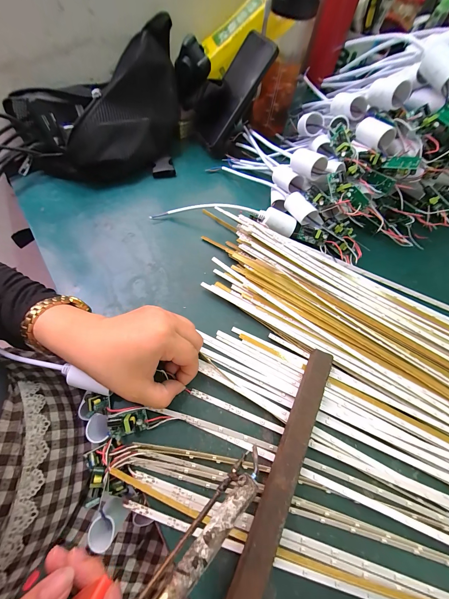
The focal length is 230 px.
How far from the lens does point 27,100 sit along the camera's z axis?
328 millimetres

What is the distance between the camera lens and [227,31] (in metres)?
0.385

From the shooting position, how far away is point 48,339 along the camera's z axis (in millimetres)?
208

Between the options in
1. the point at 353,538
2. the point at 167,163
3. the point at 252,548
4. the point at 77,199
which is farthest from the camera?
the point at 167,163

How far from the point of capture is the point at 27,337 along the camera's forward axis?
215 mm

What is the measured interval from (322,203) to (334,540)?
34.7 cm

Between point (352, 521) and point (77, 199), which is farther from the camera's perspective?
point (77, 199)

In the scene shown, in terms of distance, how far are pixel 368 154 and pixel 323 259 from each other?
0.148 meters

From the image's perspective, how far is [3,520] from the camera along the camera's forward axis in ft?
0.708

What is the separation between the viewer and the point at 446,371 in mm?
258

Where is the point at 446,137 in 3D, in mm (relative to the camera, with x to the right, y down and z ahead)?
(274, -202, 297)

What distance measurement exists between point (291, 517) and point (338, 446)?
73mm

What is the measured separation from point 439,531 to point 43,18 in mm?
727

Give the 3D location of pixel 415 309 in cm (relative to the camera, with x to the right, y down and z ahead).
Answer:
(23.9, 1.2, 30.1)

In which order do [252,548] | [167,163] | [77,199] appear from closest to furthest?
[252,548]
[77,199]
[167,163]

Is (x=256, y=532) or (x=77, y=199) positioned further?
(x=77, y=199)

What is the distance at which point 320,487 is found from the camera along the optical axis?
8.47 inches

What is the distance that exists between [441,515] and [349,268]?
0.836 feet

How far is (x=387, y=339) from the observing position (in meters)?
0.271

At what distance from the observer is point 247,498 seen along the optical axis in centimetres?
15.7

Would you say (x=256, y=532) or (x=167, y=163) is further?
(x=167, y=163)

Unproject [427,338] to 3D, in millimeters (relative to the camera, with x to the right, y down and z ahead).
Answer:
(232, 44, 276)

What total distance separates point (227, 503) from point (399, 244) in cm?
39.1
